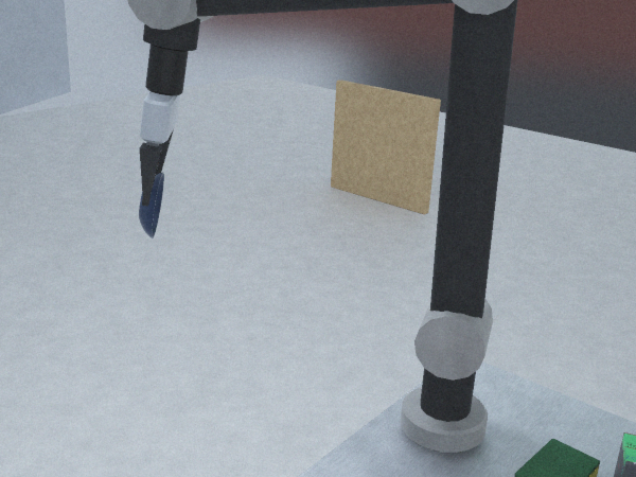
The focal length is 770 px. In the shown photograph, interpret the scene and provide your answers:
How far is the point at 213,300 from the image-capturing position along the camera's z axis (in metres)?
2.74

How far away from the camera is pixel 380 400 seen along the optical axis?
7.234 ft

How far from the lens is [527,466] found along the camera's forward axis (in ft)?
3.18

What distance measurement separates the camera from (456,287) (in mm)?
964

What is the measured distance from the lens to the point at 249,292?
9.224 feet

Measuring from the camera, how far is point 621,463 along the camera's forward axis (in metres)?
0.94

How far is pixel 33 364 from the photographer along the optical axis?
2300 millimetres

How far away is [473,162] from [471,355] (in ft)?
0.81

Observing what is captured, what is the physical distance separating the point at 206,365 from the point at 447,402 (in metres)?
1.42

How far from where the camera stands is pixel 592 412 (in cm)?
113.2

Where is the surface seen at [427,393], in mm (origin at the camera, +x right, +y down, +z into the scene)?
(148, 209, 1040)

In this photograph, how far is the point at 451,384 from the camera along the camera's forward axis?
1.01m

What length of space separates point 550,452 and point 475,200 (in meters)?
0.35

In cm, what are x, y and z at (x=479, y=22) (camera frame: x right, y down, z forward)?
(17.7, -23.6, 84.7)

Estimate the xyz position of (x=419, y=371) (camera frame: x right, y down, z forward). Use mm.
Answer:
(309, 407, 2358)

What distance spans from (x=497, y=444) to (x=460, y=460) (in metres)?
0.07
